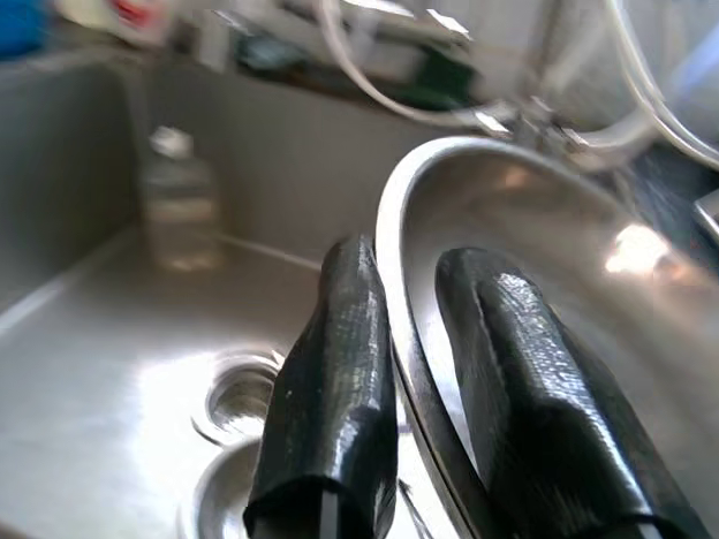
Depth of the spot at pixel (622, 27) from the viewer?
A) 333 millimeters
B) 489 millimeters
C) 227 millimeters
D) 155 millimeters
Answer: A
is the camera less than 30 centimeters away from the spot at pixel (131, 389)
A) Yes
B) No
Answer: B
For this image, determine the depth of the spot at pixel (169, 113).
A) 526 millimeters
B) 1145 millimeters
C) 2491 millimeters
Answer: A
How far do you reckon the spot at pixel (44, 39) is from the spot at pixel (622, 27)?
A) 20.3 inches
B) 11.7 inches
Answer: A
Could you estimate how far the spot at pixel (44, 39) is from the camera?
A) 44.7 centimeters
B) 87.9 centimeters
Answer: A
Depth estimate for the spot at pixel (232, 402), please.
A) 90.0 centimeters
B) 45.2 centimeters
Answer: B
